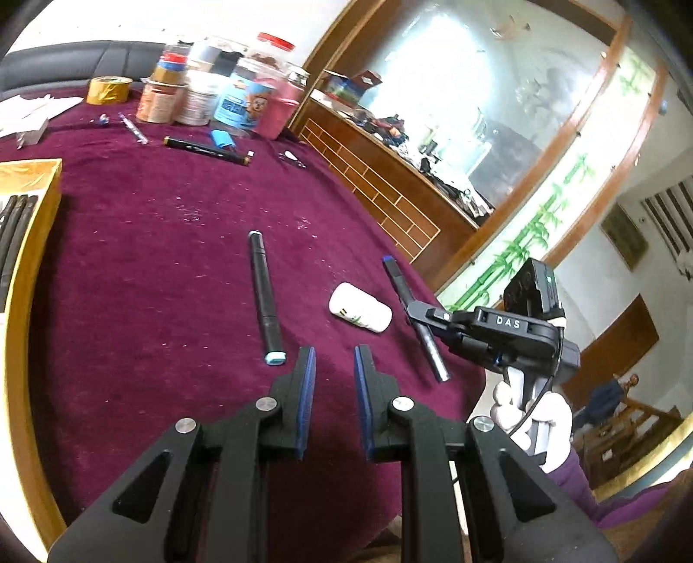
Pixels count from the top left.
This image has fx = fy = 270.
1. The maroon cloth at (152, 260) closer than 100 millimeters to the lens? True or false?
false
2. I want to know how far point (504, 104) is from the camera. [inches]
I'd say 30.2 inches.
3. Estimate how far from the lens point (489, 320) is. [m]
0.194 meters.
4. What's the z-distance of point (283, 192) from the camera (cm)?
About 40.0 centimeters.
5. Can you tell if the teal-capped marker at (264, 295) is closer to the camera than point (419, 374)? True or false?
true
